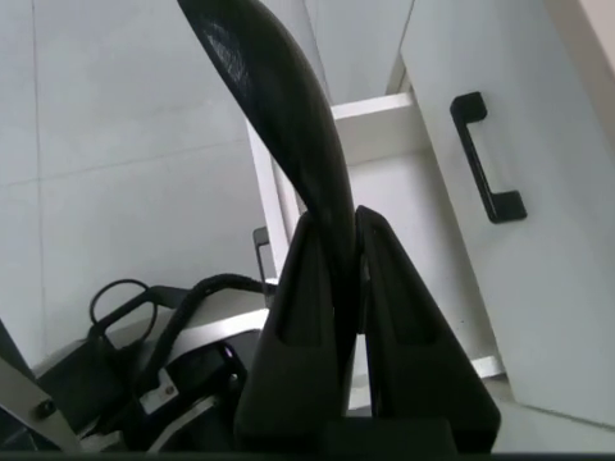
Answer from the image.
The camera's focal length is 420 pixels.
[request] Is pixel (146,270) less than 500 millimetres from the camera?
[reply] No
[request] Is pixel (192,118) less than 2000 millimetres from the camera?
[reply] Yes
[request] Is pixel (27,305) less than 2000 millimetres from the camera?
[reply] Yes
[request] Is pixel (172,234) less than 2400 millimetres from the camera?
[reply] Yes
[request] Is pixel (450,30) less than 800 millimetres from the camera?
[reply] Yes
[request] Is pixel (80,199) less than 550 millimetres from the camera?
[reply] No
